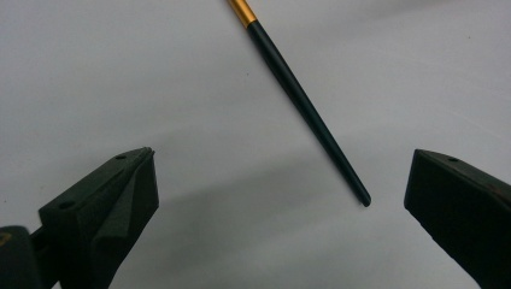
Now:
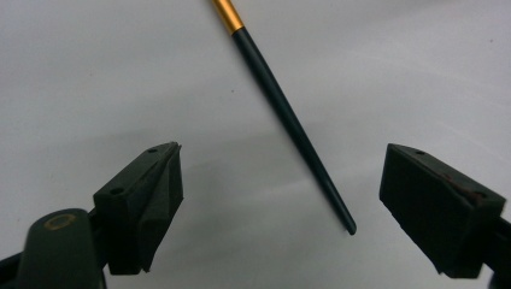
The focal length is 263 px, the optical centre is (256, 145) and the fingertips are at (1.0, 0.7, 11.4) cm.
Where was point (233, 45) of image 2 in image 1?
[247, 37]
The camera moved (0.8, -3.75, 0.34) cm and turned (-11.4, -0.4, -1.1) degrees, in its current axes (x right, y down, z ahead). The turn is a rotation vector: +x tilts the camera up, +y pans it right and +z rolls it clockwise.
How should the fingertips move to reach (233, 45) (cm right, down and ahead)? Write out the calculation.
In image 1: (247, 37)
Lens distortion: small
Without the rotation = (247, 37) rotated by (11.4, 0.4, 1.1) degrees = (251, -31)
Parallax in y = -31 - 45 = -76 px
Pixels from centre = -31 - 145 = -176 px
Depth = (focal length × move down - pixels from centre × move ahead) / parallax = (263 × (-3.75) - (-176) × 0.34) / (-76) = (-986.25 - (-59.84)) / (-76) = -926.41 / (-76) = 12.2 cm
Right of the camera = (x - centre x) × depth / focal length = (233 - 256) × 12.2 / 263 = -1.1 cm
Down from the camera = (y - centre y) × depth / focal length = (45 - 145) × 12.2 / 263 = -4.6 cm
From the fingertips = (right, down, depth) - fingertips = (-1.1, -4.6, 12.2) - (1.0, 0.7, 11.4) = (-2.1, -5.3, 0.8) cm
Between the fingers? no
